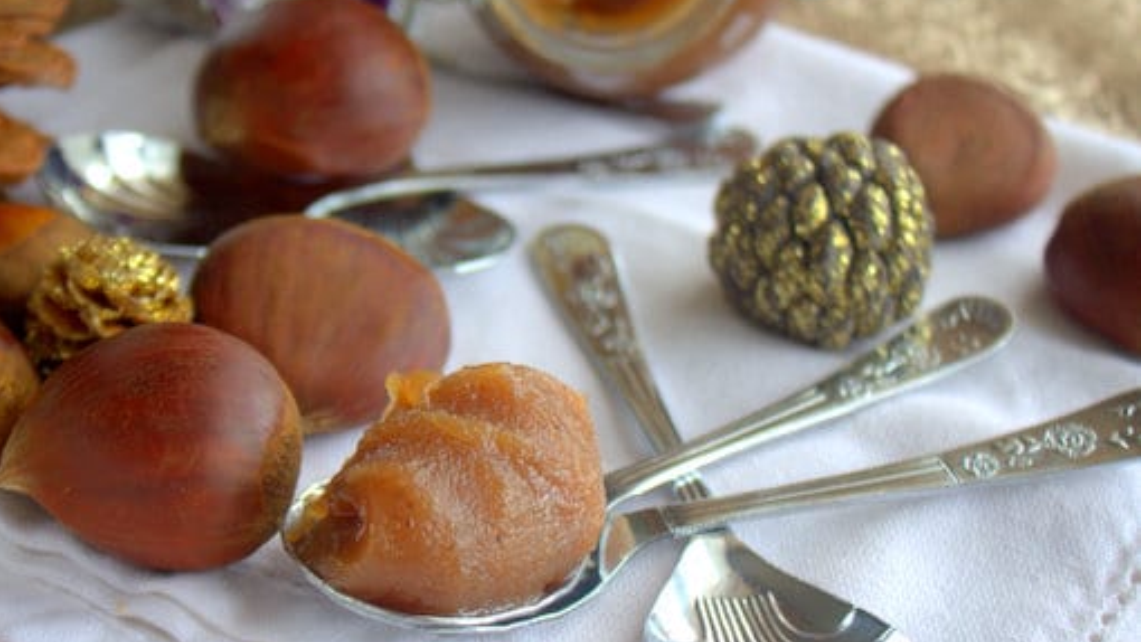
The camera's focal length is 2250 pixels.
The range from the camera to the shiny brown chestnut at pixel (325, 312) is 28.4 cm.
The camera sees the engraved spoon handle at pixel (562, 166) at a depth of 35.3 cm.
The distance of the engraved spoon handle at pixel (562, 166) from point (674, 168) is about 1.8 cm.
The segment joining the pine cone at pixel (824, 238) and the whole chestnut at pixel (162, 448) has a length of 10.0 cm.
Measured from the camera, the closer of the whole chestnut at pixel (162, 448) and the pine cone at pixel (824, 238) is the whole chestnut.
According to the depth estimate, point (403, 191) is 34.4 cm from the camera.
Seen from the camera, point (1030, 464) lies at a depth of 28.2 cm.
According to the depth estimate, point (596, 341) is 31.2 cm from the camera.
